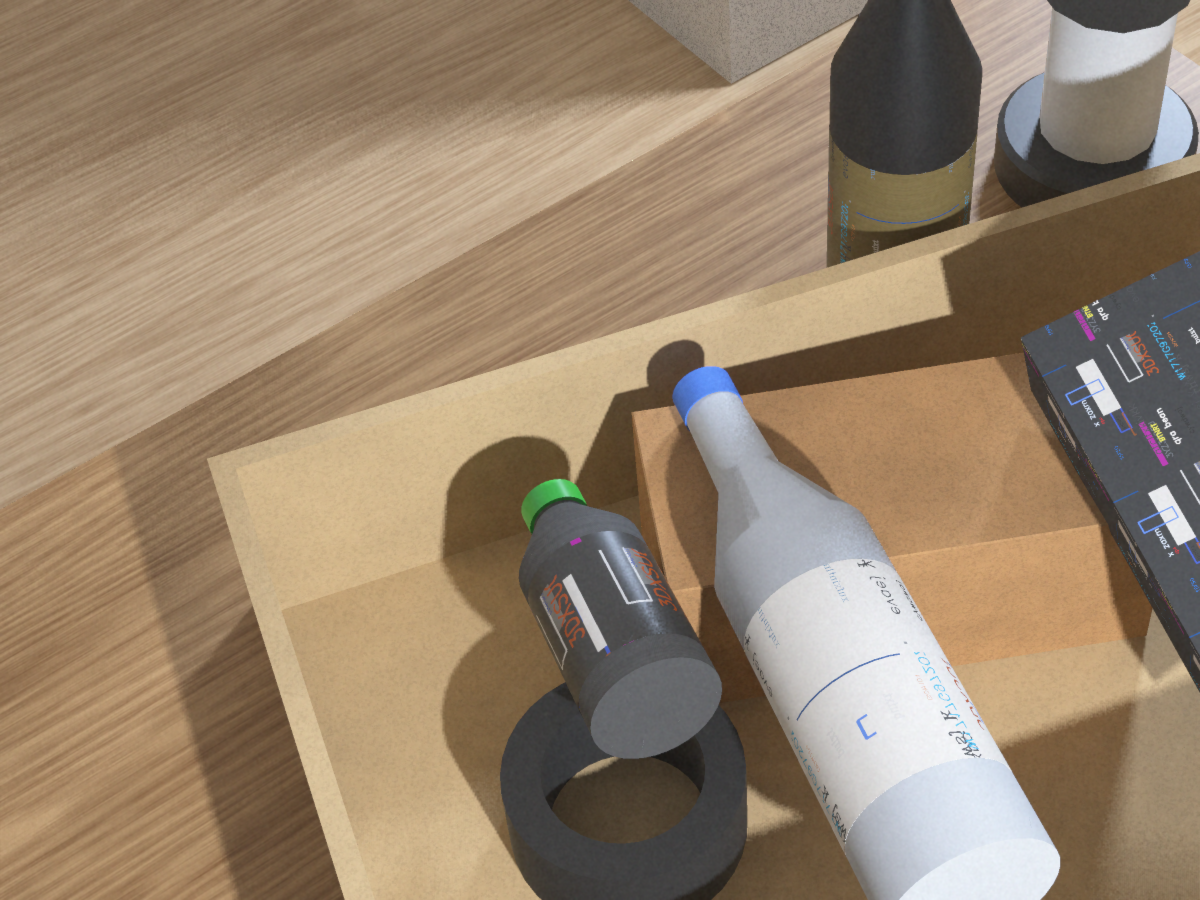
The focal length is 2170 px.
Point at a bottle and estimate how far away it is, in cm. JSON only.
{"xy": [859, 678], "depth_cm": 89.2}
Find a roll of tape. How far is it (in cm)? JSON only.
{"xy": [621, 868], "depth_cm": 96.7}
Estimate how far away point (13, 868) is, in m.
1.046
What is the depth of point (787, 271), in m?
1.267
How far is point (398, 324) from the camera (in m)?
1.261
